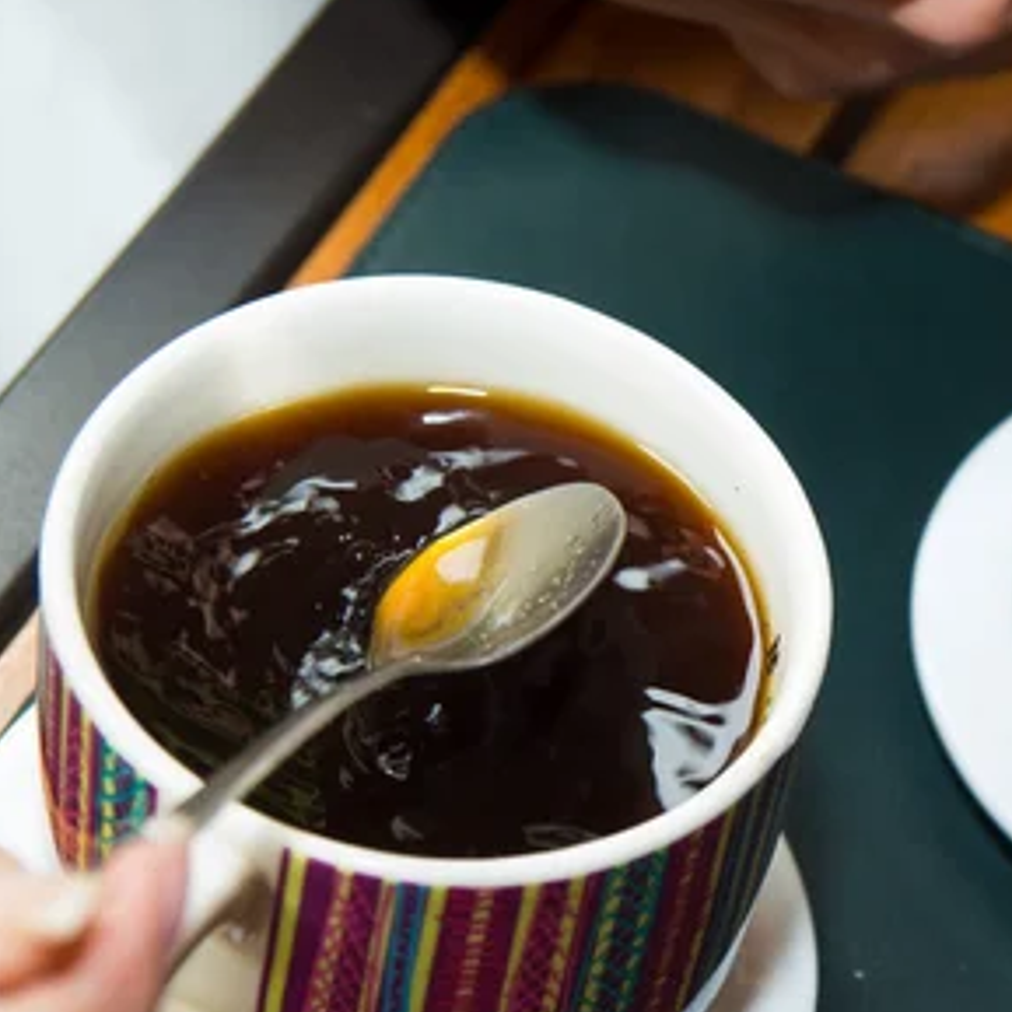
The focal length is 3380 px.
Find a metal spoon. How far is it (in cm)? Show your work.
Position in the image: (453, 614)
Edges: (173, 814), (614, 498)
Size in the image = sqrt((614 - 173)^2 + (814 - 498)^2) = 543 px
Actual size: about 7.5 cm
Distance = focal length * actual size / size in the image = 3380 * 7.5 / 543 = 46.7 cm
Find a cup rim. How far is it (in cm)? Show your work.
Position in the image: (390, 863)
Edges: (47, 534), (824, 653)
Size in the image = sqrt((824 - 47)^2 + (653 - 534)^2) = 786 px
Actual size: about 10.3 cm
Distance = focal length * actual size / size in the image = 3380 * 10.3 / 786 = 44.3 cm
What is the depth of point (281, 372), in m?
0.481
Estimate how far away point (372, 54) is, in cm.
64.5
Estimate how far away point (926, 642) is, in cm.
58.0
